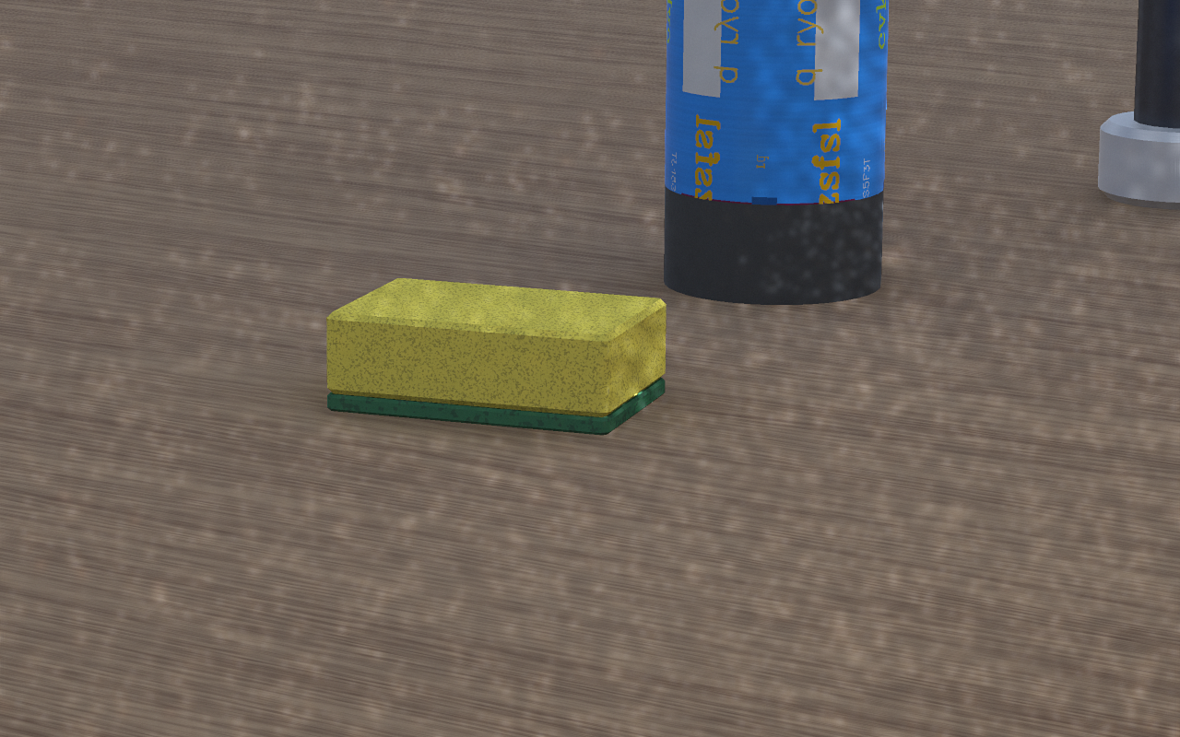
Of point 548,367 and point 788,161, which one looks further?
point 788,161

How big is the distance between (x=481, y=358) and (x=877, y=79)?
27.6cm

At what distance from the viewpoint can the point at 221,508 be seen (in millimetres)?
1183

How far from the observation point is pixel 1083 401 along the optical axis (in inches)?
52.47

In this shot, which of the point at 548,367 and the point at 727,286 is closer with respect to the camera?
the point at 548,367

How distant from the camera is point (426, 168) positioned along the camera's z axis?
1782 mm

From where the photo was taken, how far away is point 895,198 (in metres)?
1.715

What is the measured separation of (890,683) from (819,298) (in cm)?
48.8

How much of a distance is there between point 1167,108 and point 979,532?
22.73 inches

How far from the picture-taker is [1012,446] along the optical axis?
1.268 meters

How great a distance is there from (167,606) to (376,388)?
23.6 cm

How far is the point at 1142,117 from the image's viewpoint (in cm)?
170.7

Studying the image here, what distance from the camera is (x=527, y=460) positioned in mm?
1245

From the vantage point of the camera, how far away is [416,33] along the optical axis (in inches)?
87.58

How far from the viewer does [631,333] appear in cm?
129.2

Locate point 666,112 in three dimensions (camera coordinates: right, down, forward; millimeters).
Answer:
(31, -102, 1507)

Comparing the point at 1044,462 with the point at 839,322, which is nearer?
the point at 1044,462

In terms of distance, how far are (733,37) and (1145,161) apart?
0.297 m

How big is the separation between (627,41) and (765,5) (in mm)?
741

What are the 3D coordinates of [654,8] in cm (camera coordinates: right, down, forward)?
(4.0, -22.3, 234.1)

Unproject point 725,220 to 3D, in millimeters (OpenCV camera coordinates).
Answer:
(53, -58, 1484)
